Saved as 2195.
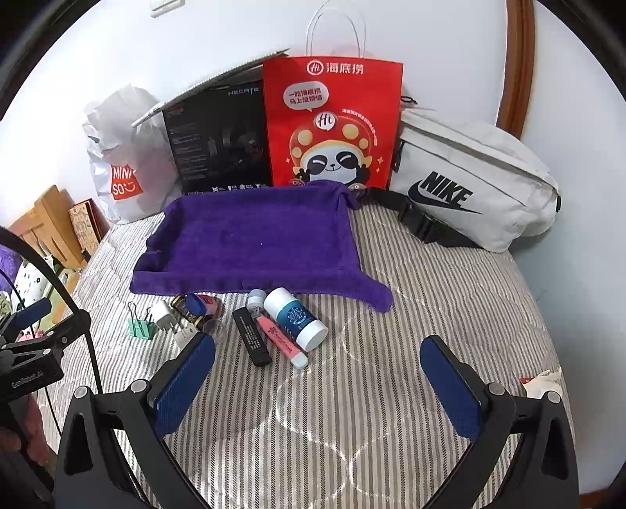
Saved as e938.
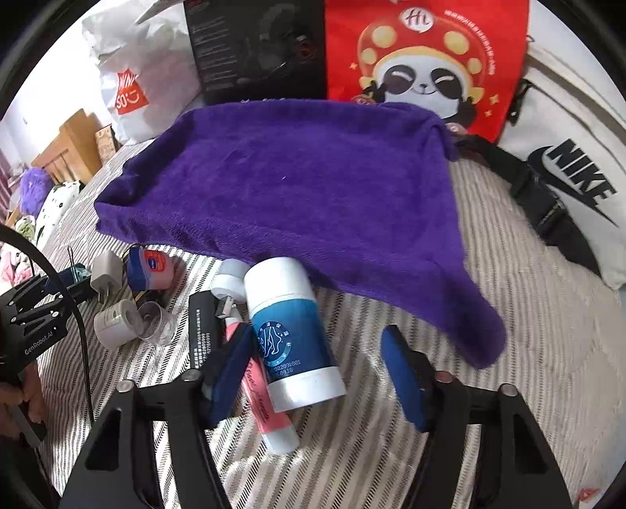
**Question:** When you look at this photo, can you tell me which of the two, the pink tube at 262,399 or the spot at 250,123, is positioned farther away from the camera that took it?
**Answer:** the spot at 250,123

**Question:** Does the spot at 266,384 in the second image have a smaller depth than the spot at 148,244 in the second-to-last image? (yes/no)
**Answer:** yes

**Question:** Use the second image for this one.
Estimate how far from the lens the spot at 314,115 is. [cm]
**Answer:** 24.1cm

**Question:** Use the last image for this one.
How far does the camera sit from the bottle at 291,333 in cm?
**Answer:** 10.0cm

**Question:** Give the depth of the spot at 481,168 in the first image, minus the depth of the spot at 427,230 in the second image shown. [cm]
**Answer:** 14.9cm

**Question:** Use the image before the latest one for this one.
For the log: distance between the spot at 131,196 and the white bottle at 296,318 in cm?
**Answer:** 43.4cm

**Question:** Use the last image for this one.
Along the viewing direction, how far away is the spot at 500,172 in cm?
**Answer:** 20.9cm

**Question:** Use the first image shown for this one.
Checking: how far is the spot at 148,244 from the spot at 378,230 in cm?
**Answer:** 39.2cm

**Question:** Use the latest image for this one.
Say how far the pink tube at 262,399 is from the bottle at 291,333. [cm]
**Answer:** 4.2cm

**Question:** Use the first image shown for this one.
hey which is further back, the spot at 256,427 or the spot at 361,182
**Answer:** the spot at 361,182

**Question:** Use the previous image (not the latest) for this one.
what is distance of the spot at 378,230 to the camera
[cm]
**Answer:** 39.9cm

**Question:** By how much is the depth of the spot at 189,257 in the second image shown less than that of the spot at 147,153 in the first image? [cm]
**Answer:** 17.3cm

